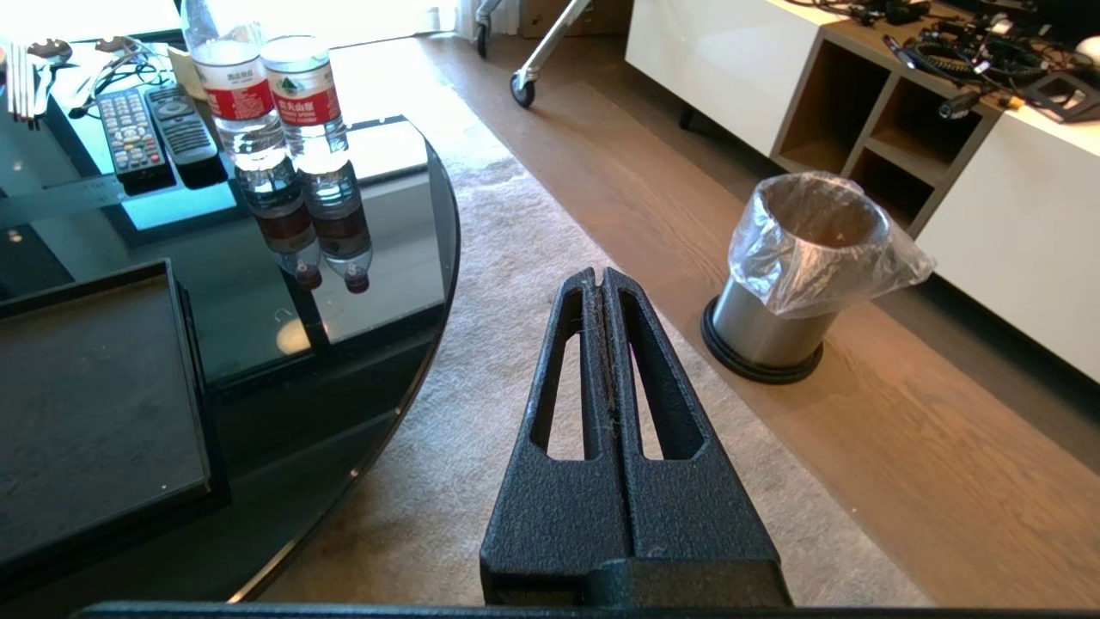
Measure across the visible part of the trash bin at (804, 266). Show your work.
Physical span ≈ 36.6 cm
Opposite edges: (713, 356), (873, 201)
Span in the image = √((873 - 713)² + (356 - 201)²) = 223 px
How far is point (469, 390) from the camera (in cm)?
96.5
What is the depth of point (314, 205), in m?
0.57
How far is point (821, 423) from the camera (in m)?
0.96
